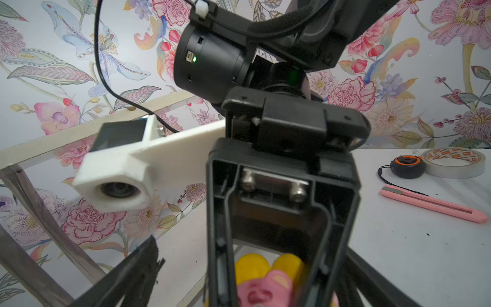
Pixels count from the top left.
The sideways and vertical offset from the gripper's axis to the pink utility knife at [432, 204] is 36.1 centimeters right and 14.5 centimeters down.
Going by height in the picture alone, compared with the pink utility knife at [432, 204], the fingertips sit lower.
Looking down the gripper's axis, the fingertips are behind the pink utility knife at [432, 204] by 18.1 centimeters.
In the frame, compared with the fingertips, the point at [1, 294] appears lower.
